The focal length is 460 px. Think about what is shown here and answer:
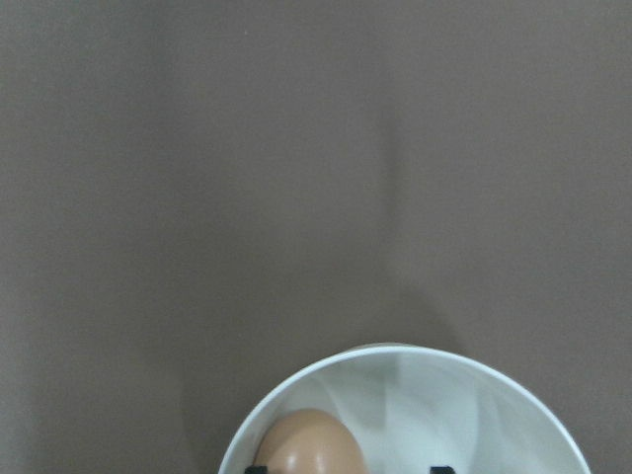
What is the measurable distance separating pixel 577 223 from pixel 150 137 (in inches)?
6.76

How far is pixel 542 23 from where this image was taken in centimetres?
17.4

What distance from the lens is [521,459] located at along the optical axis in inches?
6.40

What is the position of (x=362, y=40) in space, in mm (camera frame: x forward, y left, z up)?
(179, -18, 77)

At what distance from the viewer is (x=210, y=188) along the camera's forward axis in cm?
18.6

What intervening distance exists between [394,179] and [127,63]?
11.8 cm

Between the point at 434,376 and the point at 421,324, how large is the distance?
0.020 m

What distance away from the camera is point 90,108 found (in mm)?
188

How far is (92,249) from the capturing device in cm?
19.1

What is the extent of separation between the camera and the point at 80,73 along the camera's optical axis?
0.617ft

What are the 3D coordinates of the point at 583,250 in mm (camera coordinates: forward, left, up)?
(177, -103, -4)

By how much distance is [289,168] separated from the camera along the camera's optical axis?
183mm

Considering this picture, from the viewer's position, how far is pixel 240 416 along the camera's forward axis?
7.42 inches

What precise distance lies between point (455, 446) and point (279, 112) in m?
0.148

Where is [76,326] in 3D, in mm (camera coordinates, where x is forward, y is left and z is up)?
(192, 101, -36)

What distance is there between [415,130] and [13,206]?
0.169 m

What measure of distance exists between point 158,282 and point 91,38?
4.09 inches

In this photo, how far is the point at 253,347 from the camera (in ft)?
0.614
